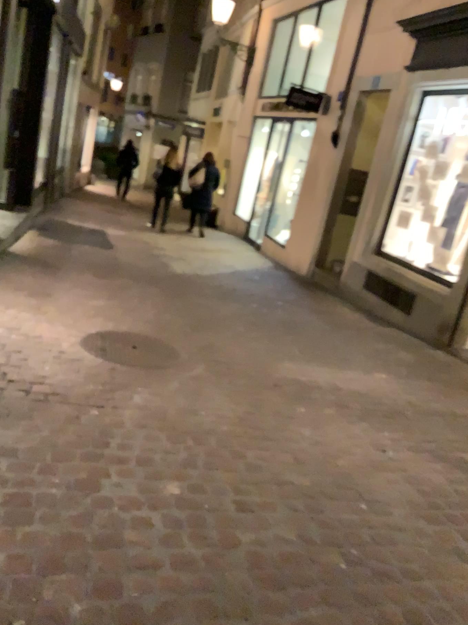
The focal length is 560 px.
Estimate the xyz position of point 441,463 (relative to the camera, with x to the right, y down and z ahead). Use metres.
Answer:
(1.09, 0.79, 2.93)

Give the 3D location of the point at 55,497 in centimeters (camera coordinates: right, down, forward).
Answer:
(-63, 65, 198)

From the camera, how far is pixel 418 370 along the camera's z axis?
452cm

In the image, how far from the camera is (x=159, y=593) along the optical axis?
65.4 inches

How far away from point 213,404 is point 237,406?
135 millimetres

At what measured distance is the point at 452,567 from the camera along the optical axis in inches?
82.2

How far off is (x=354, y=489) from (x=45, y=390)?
155 centimetres

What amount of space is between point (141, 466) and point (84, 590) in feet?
2.31

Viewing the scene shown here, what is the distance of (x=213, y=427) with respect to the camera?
2.80m

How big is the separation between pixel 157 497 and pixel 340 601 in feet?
2.44

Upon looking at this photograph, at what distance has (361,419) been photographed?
3320mm

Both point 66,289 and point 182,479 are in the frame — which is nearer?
point 182,479

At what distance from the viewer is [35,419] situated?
247 cm

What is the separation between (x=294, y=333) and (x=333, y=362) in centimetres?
67

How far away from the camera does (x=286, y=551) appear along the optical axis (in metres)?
1.96

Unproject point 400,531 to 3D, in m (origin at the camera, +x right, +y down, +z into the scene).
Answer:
(0.66, 0.87, 2.23)

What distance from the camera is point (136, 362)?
3.44m

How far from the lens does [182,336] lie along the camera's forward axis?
4.17m

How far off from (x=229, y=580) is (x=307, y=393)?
1893 mm
